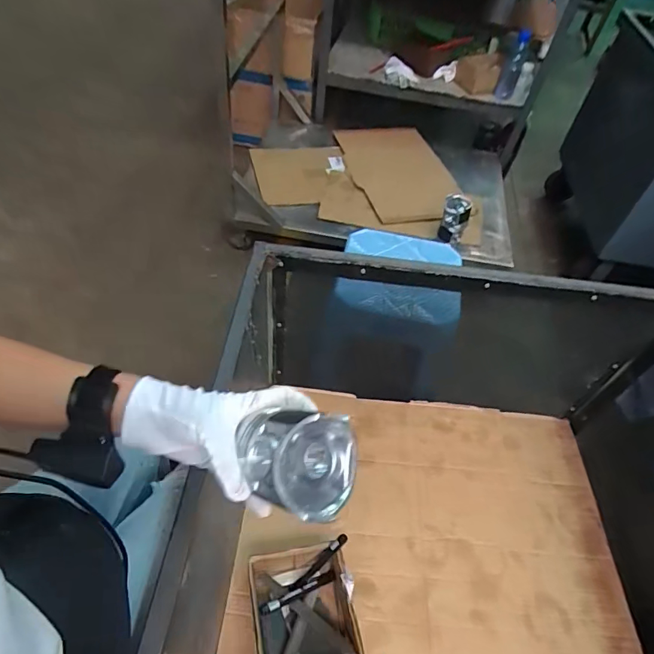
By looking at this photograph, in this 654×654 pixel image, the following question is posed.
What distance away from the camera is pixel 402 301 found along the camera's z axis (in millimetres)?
1000

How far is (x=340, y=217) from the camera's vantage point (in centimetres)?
163.2

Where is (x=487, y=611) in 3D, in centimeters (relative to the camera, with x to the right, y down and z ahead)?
(27.4, 48.9, 71.7)

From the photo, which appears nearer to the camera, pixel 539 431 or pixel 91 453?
pixel 91 453

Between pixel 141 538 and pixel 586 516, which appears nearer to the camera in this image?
pixel 141 538

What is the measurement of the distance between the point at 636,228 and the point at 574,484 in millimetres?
1005

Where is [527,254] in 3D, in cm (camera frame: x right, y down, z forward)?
(76.8, -26.4, 180.1)

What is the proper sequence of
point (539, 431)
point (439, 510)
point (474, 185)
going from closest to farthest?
point (439, 510), point (539, 431), point (474, 185)

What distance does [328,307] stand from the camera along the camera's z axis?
1.004 metres

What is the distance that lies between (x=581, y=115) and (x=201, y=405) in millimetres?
2216

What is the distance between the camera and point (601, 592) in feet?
2.479

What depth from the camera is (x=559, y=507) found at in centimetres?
85.8

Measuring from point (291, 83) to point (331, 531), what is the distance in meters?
1.831

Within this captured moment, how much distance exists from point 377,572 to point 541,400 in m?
0.592

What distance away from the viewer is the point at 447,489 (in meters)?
0.870

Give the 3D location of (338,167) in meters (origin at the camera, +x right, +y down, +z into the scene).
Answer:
(0.040, -0.618, 1.867)

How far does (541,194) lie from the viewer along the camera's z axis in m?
2.224

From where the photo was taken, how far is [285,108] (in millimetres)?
1956

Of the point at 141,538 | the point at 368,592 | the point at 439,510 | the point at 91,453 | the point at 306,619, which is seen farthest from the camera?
the point at 439,510

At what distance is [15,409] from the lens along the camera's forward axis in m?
0.360

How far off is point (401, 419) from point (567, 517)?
0.367 metres

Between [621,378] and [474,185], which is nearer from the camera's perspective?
[621,378]

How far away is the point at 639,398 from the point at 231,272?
134.2 centimetres
